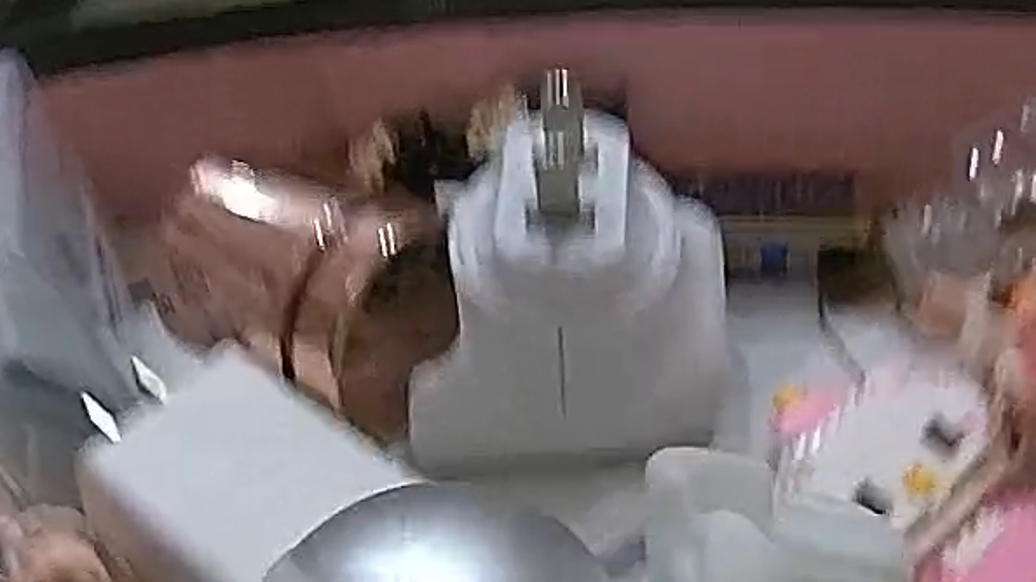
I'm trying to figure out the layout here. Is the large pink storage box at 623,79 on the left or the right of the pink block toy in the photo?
left
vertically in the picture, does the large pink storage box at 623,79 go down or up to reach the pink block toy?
down
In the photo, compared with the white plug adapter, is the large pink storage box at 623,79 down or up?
up
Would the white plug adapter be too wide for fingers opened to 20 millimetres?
Yes
